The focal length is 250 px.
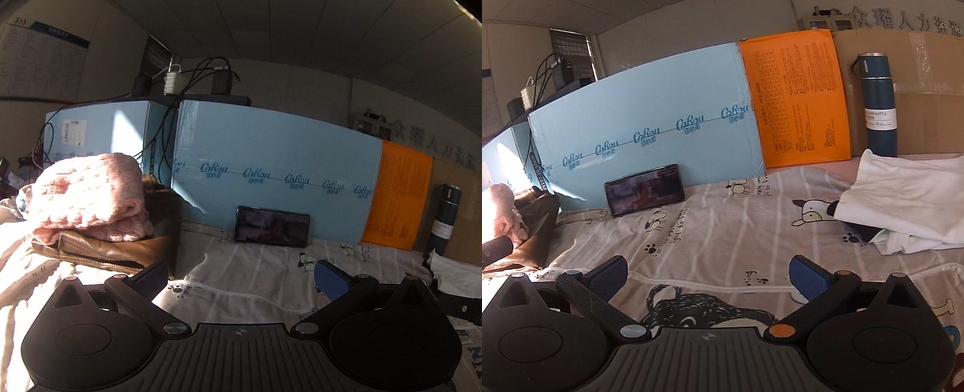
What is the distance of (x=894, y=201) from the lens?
0.262 metres

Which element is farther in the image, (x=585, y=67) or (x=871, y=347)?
(x=585, y=67)

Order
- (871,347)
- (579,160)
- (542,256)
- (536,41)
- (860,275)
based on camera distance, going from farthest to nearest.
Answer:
(536,41) → (579,160) → (542,256) → (860,275) → (871,347)

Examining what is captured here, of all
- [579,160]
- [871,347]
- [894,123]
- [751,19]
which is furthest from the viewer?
[751,19]

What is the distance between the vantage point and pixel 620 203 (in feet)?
1.596

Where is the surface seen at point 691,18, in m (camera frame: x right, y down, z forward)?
(-0.456, -2.909, 3.378)

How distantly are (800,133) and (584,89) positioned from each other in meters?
0.455

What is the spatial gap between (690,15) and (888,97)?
415.6 centimetres

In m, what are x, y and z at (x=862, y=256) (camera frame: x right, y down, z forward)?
(0.143, 0.062, 0.226)

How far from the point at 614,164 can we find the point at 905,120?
0.633m

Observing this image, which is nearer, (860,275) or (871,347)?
(871,347)

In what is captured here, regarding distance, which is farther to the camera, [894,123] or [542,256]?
[894,123]

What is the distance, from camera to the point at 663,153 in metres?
0.479

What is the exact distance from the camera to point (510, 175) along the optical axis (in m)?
0.497

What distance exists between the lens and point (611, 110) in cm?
43.9

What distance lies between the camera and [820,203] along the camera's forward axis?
1.075 feet

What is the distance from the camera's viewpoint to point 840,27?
2.838 meters

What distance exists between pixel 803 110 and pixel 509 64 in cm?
318.5

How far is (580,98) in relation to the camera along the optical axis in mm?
422

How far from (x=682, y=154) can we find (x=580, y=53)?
4.212 m

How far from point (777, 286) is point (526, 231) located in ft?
1.482

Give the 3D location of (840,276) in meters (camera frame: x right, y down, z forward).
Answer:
(0.047, 0.031, 0.089)

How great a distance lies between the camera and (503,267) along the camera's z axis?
1.029 ft
